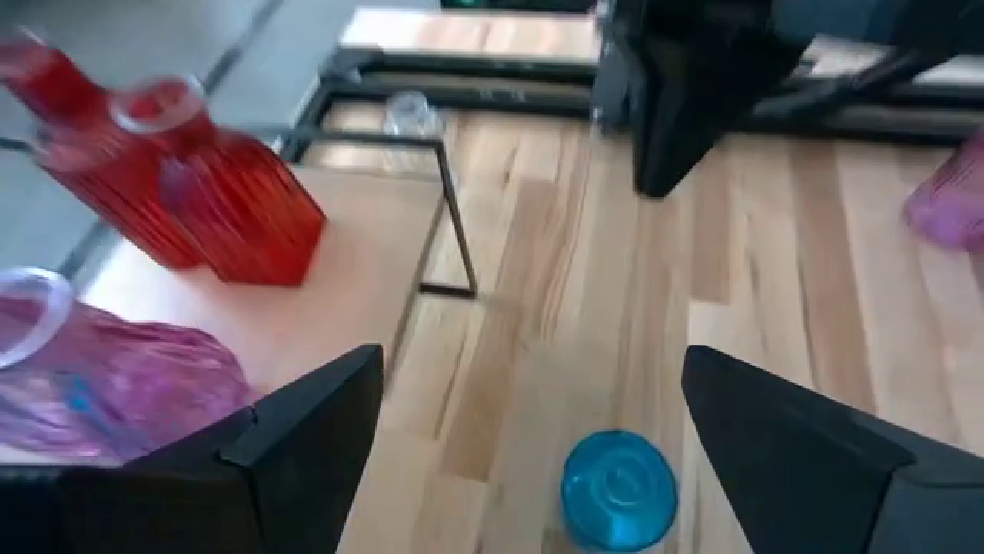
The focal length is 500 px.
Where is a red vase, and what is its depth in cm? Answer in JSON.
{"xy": [243, 208], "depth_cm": 24.1}
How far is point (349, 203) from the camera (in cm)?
31.1
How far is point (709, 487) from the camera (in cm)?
34.1
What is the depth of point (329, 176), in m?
0.324
